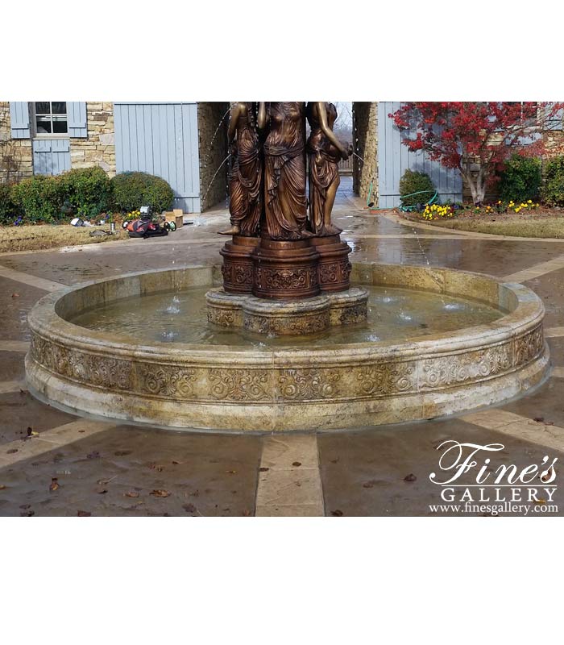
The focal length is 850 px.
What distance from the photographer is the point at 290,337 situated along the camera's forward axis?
7.66 metres

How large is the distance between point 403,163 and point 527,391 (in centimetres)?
1467

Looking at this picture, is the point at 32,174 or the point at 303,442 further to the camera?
the point at 32,174

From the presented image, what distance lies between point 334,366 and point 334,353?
3.7 inches

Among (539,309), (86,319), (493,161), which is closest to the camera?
(539,309)

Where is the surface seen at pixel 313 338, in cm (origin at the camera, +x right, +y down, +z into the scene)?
(28, 14, 767)

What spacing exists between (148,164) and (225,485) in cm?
1601

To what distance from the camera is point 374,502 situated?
498 cm

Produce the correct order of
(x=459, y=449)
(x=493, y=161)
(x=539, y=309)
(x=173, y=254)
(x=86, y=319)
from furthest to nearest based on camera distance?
(x=493, y=161), (x=173, y=254), (x=86, y=319), (x=539, y=309), (x=459, y=449)

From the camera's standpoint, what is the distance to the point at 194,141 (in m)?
20.3

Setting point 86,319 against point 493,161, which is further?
point 493,161

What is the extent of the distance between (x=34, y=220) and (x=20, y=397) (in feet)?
42.4

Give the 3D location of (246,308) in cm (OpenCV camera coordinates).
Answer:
(-32, -13, 785)

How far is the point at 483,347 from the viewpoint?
656 cm

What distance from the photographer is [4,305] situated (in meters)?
10.8

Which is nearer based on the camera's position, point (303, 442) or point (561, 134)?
point (303, 442)

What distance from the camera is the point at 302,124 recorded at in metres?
7.80

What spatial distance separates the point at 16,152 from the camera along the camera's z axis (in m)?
20.2

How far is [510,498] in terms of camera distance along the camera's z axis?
197 inches

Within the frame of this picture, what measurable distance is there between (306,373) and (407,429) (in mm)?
843

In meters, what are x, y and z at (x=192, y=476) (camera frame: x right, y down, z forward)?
(-0.57, 0.98, 5.41)

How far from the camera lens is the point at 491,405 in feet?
21.7

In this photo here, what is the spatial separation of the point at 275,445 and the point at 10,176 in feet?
53.6
